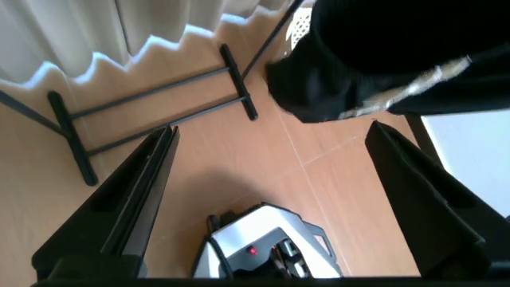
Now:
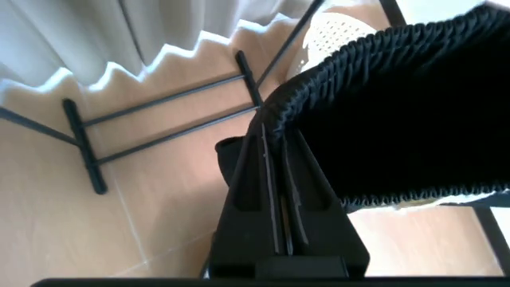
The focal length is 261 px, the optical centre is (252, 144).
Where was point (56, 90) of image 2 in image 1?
[41, 84]
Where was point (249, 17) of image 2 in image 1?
[232, 10]
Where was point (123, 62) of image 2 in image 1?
[109, 52]
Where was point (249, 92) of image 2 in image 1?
[234, 84]
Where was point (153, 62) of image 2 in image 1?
[139, 53]
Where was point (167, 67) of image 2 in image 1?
[153, 58]
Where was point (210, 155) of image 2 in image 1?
[200, 147]
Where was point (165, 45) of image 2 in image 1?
[151, 36]
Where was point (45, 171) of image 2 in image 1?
[31, 165]
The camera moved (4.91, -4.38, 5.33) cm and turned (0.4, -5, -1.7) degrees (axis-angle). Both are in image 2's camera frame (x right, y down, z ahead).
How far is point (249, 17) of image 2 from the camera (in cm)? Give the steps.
Match in image 1: (232, 10)
Lens distortion: small
With the camera's turn undone = (232, 10) rotated by (-0.4, 5, 1.7) degrees = (259, 12)
Parallax in x = 259 - 249 = 10 px
Pixels from centre = 259 - 252 = 7 px
Depth = (focal length * move right - pixels from centre * move ahead) / parallax = (261 * 4.91 - 7 * 5.33) / 10 = (1281.51 - 37.31) / 10 = 1244.2 / 10 = 124.4 cm
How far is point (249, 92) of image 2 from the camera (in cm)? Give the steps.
Match in image 1: (234, 84)
Lens distortion: small
With the camera's turn undone = (234, 84) rotated by (-0.4, 5, 1.7) degrees = (259, 86)
Parallax in x = 259 - 249 = 10 px
Pixels from centre = 259 - 252 = 7 px
Depth = (focal length * move right - pixels from centre * move ahead) / parallax = (261 * 4.91 - 7 * 5.33) / 10 = (1281.51 - 37.31) / 10 = 1244.2 / 10 = 124.4 cm
